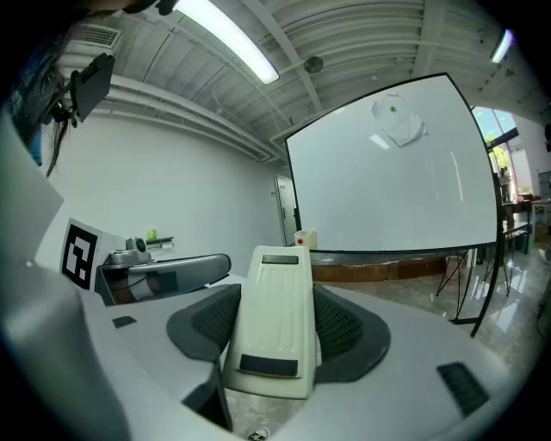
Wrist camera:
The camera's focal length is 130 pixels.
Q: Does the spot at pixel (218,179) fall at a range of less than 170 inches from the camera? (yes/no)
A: Yes
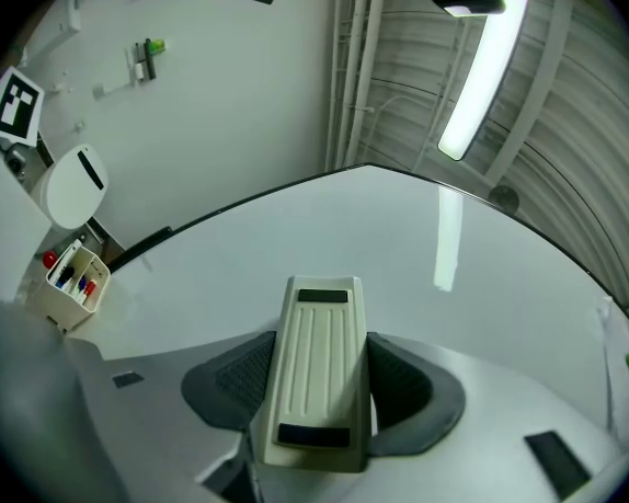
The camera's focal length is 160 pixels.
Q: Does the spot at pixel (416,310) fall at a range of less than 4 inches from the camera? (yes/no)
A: No
